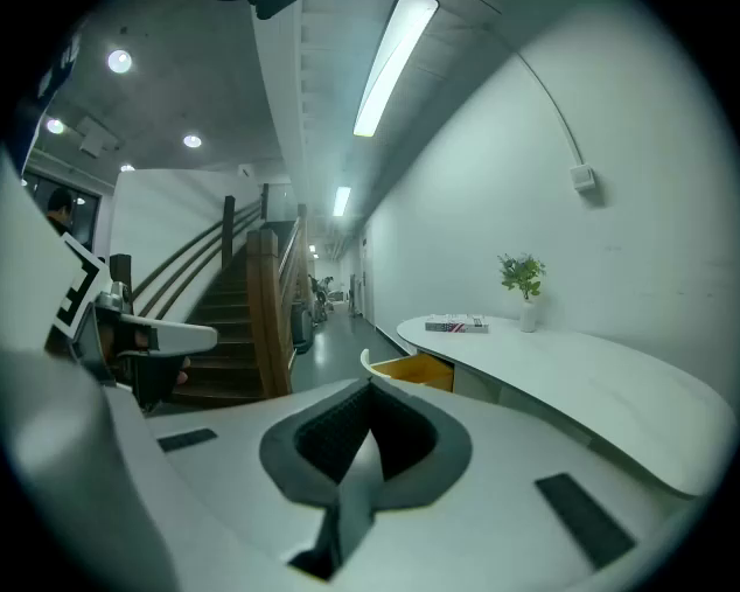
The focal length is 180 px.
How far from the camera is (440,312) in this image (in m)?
1.349

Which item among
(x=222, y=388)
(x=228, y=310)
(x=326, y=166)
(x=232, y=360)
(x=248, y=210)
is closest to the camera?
(x=222, y=388)

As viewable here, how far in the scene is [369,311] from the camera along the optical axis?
361.5 cm

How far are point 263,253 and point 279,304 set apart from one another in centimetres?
31.5

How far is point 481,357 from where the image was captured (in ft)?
1.388

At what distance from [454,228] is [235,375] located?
2.102 metres

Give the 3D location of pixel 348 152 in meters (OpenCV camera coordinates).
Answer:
(-0.274, -1.789, 1.814)

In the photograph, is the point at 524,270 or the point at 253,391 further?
the point at 253,391

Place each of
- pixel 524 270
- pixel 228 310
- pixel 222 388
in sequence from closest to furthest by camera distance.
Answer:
pixel 524 270 < pixel 222 388 < pixel 228 310

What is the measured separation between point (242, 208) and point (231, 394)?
3.556 metres

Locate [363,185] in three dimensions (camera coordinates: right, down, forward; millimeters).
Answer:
(-112, -1872, 2664)

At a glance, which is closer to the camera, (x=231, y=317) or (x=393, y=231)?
(x=231, y=317)

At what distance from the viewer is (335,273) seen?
190.17 inches

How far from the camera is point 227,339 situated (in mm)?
1421

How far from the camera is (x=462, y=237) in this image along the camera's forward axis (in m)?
1.050

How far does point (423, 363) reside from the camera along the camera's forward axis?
776 millimetres

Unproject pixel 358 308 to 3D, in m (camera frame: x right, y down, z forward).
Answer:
(-0.285, 0.330, 4.481)

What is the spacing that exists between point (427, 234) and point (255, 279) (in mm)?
1357

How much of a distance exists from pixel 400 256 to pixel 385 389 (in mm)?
2012

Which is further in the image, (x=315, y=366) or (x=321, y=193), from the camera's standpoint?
(x=321, y=193)

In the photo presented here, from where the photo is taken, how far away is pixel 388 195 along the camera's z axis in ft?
7.370

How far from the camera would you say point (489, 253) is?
858 millimetres

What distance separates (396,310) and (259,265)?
1.698m
